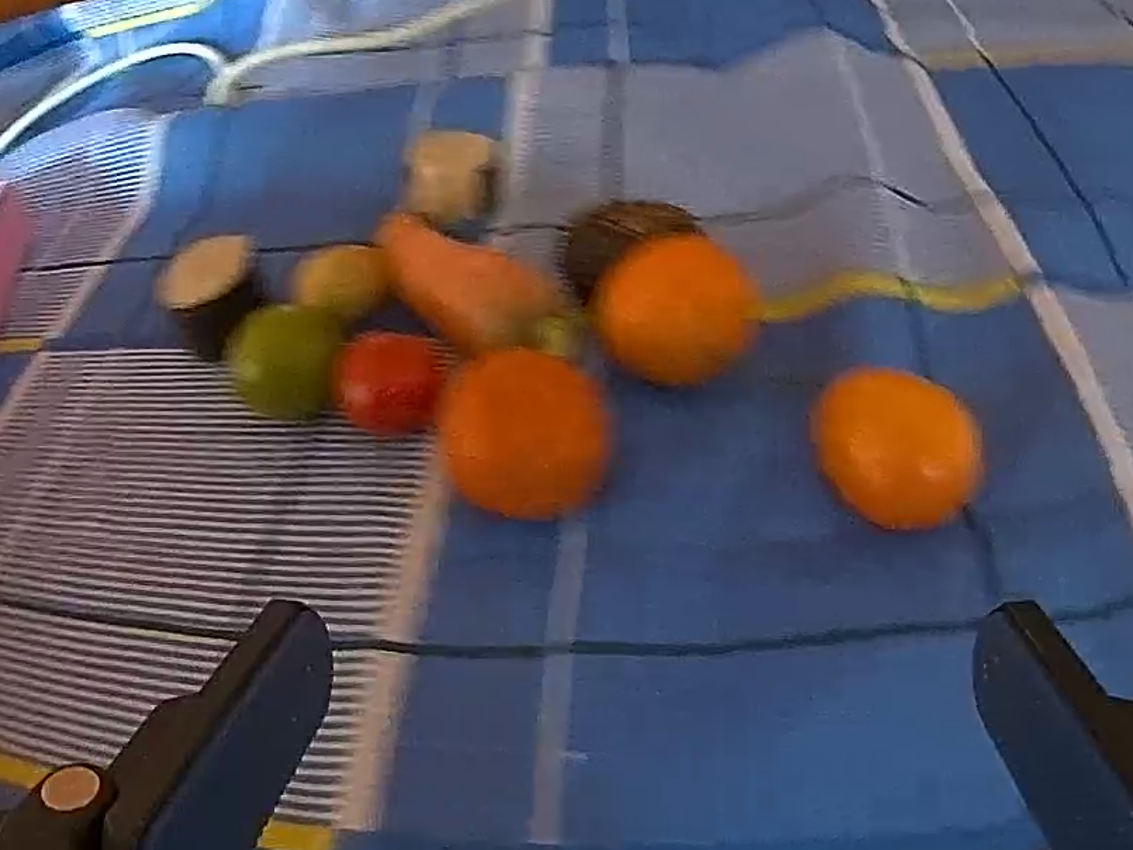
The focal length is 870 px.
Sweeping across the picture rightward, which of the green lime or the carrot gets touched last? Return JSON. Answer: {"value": "the carrot"}
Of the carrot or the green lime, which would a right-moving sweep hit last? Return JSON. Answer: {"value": "the carrot"}
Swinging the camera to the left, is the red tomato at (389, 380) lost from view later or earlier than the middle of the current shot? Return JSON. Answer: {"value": "later"}
